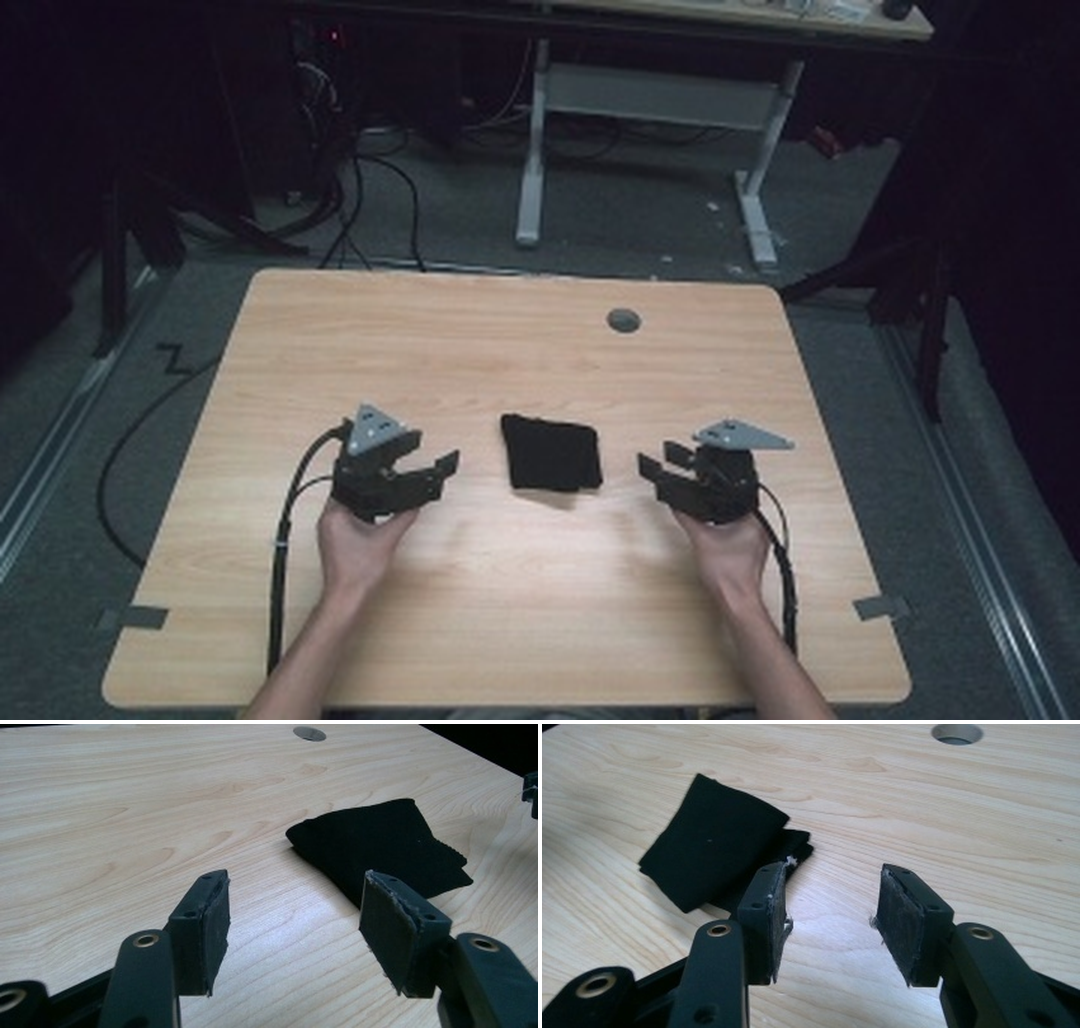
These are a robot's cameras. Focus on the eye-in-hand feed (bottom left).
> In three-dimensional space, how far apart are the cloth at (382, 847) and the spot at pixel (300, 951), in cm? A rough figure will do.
about 10 cm
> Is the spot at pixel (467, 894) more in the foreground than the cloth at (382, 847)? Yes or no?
no
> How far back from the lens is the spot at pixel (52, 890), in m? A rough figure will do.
about 0.17 m
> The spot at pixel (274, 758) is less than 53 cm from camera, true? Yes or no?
yes
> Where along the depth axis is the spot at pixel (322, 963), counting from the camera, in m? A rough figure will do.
about 0.17 m
